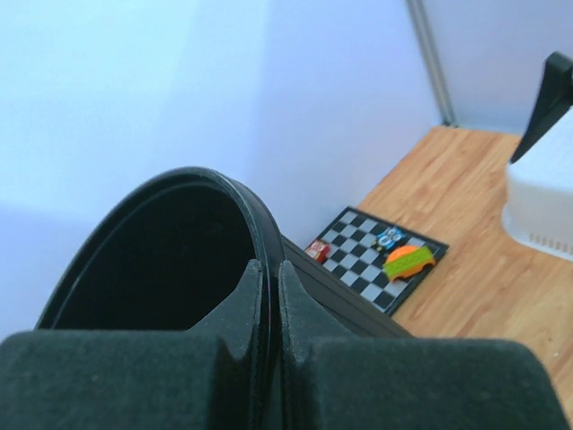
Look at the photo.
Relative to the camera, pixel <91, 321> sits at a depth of 0.229 meters.
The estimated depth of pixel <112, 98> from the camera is 0.674 meters.
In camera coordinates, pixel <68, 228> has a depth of 0.694 meters.
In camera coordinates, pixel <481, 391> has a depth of 0.032 meters.
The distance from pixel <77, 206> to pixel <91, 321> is 0.539 meters.
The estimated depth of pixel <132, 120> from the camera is 0.703 meters.
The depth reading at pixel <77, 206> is 0.692 meters.
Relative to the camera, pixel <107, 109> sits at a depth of 0.676 meters.
